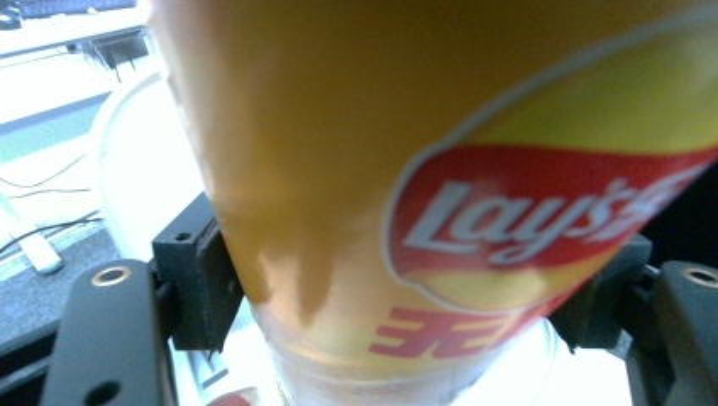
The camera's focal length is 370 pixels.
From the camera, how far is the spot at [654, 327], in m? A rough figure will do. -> That's 0.07 m.
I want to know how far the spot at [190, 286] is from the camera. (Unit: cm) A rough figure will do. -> Roughly 8 cm from the viewpoint.
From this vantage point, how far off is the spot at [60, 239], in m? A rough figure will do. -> Around 1.40 m.
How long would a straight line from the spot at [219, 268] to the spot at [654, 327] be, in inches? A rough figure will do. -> Close to 3 in.
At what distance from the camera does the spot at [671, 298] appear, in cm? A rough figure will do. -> That's 7 cm.
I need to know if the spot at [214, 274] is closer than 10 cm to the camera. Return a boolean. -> true
